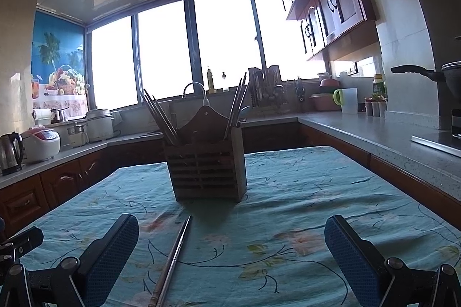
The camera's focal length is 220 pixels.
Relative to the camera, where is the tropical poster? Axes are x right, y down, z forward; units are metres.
-1.727, -0.655, 1.701
